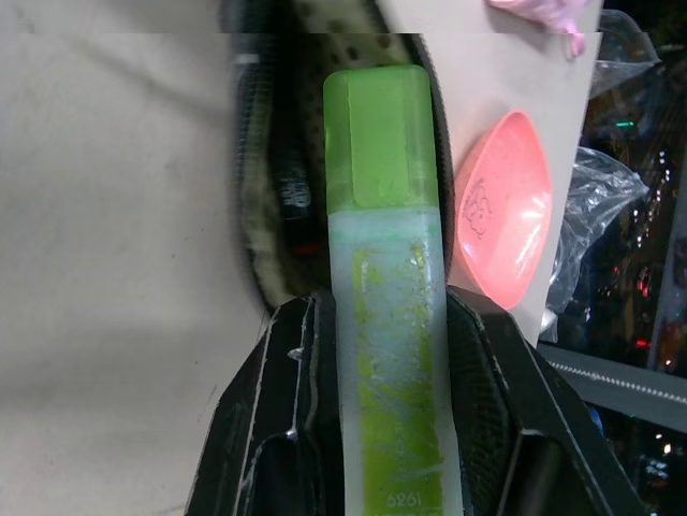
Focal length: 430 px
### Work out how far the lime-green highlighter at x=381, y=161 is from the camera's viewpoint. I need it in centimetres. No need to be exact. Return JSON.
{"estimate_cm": 9}

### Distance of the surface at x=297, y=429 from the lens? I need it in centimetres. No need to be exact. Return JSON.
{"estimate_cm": 6}

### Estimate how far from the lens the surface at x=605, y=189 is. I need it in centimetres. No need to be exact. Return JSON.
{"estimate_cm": 89}

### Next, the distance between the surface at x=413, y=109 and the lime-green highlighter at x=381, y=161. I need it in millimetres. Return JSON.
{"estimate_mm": 14}

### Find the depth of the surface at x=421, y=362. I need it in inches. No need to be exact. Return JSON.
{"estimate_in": 3}

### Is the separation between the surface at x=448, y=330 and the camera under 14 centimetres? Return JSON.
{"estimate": true}

